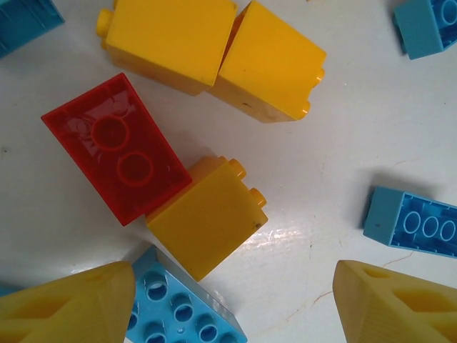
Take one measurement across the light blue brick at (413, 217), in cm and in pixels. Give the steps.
Real span ≈ 3.1 cm
Edges: (408, 248), (418, 196)
Span in the image = sqrt((418 - 408)^2 + (248 - 196)^2) = 53 px
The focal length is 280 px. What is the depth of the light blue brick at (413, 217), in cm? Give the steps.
Depth = focal length * real span / span in the image = 280 * 3.1 / 53 = 16.4 cm
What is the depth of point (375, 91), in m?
0.17
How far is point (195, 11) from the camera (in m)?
0.10
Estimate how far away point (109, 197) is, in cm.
10.4
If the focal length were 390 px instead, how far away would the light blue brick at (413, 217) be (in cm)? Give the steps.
Depth = focal length * real span / span in the image = 390 * 3.1 / 53 = 22.8 cm
